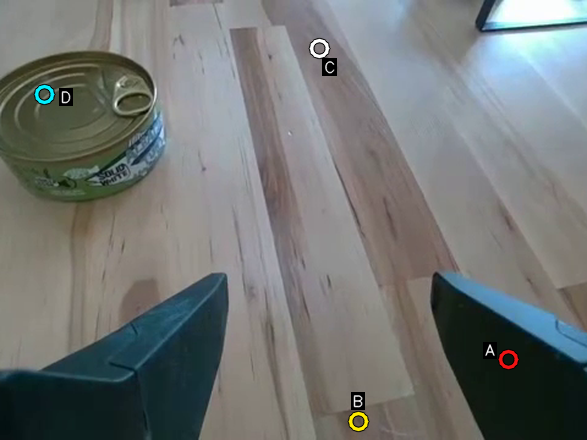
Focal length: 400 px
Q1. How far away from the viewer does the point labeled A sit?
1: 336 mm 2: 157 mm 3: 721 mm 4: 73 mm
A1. 4: 73 mm

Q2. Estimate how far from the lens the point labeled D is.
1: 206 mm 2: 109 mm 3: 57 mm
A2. 1: 206 mm

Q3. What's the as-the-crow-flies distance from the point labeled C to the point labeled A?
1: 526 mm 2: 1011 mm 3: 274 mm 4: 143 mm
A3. 3: 274 mm

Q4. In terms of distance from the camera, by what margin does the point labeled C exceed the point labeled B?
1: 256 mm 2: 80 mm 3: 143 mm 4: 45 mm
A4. 3: 143 mm

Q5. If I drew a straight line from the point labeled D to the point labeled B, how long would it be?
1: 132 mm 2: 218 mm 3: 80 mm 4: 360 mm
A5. 2: 218 mm

